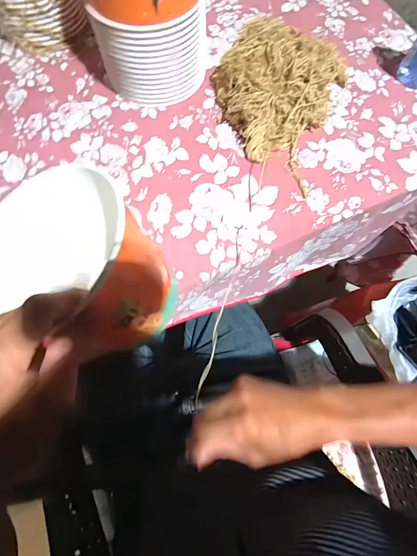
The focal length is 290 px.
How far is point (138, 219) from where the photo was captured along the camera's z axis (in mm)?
409

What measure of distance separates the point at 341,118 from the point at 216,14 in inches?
12.78

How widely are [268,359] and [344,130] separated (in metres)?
0.430

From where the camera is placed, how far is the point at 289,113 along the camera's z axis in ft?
1.402

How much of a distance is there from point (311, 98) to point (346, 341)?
393 millimetres

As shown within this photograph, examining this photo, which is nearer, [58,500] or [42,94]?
[58,500]

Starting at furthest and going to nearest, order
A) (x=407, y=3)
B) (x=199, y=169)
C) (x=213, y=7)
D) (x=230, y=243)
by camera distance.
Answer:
1. (x=407, y=3)
2. (x=213, y=7)
3. (x=199, y=169)
4. (x=230, y=243)

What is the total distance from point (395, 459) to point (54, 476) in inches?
20.56

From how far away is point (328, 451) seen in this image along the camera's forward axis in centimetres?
54.2

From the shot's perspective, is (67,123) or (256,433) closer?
(256,433)

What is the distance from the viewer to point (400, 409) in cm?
29.3

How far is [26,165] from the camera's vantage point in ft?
1.432

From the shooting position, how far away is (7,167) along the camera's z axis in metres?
0.435

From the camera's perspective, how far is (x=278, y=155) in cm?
44.3

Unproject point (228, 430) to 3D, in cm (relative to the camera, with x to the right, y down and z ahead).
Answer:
(1.9, 14.0, 26.4)

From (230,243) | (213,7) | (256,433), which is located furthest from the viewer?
(213,7)

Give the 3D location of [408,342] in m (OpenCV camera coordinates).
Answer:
(0.456, 0.146, 0.659)

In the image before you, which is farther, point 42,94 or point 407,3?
point 407,3

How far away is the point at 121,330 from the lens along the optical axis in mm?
259

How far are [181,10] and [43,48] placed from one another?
0.969ft

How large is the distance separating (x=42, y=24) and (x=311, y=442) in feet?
2.346

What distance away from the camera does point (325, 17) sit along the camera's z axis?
55.7 centimetres

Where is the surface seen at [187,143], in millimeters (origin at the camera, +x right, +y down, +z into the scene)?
(-33, -213, 454)
